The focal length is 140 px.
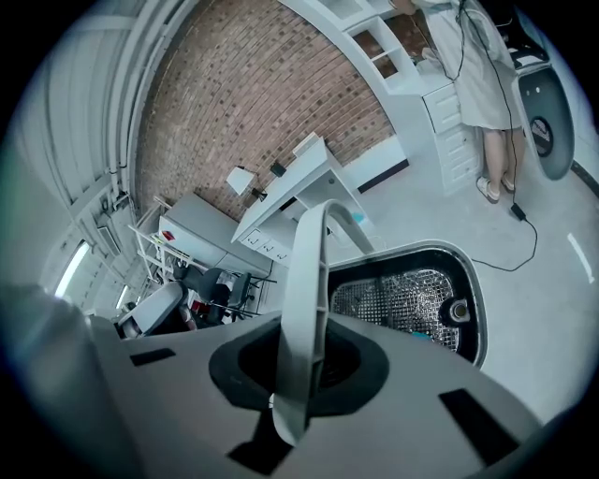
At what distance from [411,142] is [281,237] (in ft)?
4.727

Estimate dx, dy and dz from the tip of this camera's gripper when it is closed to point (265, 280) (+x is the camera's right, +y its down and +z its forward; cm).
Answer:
(-46.4, 47.8, 161.6)

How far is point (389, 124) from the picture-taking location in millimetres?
965

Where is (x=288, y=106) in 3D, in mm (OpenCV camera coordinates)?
(-118, -1099, 935)

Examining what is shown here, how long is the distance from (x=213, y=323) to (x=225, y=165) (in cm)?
177.0

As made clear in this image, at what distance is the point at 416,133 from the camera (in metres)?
0.670

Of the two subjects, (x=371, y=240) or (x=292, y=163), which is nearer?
(x=371, y=240)

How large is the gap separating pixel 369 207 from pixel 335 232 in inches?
17.37

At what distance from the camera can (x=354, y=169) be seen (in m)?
1.322

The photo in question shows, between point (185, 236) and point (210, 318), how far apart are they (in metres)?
0.997

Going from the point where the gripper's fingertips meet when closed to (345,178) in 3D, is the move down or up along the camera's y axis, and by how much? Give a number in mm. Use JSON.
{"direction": "up", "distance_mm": 536}

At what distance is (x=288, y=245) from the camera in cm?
148.6

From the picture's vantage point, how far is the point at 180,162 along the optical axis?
4.107 ft

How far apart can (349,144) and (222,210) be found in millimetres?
1734

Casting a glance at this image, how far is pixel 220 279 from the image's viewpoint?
1826mm

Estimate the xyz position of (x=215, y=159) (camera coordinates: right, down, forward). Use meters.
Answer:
(-0.933, -0.842, 1.278)

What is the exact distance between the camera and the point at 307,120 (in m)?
1.021

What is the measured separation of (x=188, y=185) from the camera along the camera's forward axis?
1.492 metres

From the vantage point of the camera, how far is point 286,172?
47.09 inches

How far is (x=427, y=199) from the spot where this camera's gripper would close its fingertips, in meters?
1.306

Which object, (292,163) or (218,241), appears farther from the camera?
(218,241)

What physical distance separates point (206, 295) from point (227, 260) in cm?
47.7

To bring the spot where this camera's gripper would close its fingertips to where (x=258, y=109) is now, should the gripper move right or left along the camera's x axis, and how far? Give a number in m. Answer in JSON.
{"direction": "left", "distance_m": 0.372}

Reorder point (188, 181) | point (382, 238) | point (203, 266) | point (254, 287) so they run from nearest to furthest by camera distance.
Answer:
point (382, 238) → point (188, 181) → point (203, 266) → point (254, 287)

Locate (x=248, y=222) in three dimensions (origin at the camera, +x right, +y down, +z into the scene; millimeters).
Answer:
(-513, -149, 1294)

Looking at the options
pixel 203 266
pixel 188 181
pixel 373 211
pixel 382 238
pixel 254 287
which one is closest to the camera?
pixel 382 238

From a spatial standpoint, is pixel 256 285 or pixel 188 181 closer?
pixel 188 181
